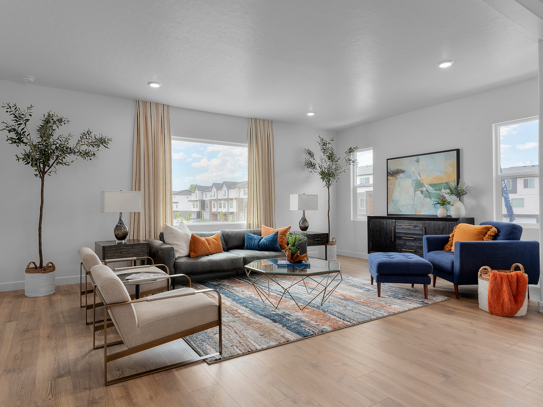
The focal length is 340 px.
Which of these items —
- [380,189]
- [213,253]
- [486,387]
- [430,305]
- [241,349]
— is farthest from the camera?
[380,189]

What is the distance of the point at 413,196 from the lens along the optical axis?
6334 mm

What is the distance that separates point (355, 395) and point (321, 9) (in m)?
3.04

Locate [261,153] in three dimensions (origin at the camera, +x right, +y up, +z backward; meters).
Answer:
(-0.21, 1.02, -6.80)

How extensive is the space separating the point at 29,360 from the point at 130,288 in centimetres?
116

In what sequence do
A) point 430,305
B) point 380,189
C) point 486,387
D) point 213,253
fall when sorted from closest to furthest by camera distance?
point 486,387, point 430,305, point 213,253, point 380,189

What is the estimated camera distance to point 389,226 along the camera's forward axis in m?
6.25

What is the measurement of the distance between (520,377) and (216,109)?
17.6 feet

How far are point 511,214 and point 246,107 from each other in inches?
177

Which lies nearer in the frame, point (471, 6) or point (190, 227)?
point (471, 6)

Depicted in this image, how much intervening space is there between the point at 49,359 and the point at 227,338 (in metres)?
1.36

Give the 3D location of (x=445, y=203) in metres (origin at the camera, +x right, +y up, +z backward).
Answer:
(2.85, 0.01, -5.62)

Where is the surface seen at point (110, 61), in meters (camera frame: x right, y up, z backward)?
(-1.91, 1.69, -3.95)

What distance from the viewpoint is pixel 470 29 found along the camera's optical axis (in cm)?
337

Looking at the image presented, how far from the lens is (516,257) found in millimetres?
3969

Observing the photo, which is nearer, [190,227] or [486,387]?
[486,387]

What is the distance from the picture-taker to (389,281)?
418 cm

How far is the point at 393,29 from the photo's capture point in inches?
133

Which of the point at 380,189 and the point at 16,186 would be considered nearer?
the point at 16,186

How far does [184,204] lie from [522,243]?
4941mm

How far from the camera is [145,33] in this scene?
3346 mm

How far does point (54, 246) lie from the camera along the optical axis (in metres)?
4.86

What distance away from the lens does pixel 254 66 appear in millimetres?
4172
